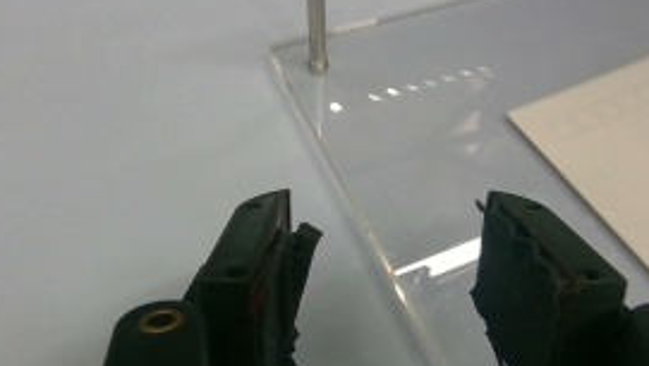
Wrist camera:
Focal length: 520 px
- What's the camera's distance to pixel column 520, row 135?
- Approximately 18.1 cm.
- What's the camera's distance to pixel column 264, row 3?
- Approximately 22.8 cm.
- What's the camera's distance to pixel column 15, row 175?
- Approximately 17.1 cm.
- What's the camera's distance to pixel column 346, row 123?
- Approximately 18.5 cm.
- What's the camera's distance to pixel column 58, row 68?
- Approximately 20.2 cm.
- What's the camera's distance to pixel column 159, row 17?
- Approximately 22.2 cm.
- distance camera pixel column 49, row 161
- It's 17.5 cm away.
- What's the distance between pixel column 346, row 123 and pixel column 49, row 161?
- 10.0 cm or so.
